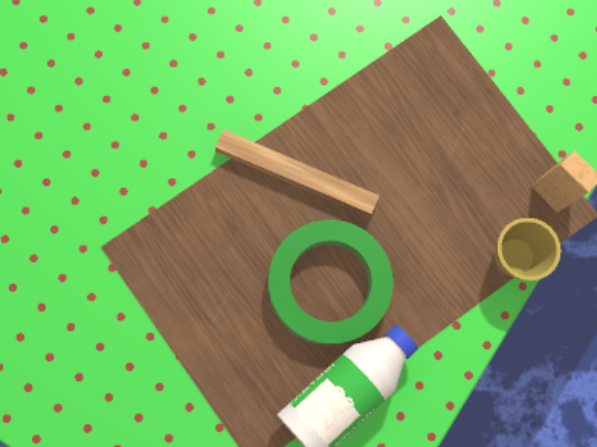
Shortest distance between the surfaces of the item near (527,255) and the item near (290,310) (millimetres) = 97
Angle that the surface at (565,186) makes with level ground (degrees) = 90
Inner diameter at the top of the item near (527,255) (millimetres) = 51
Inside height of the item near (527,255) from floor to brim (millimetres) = 43
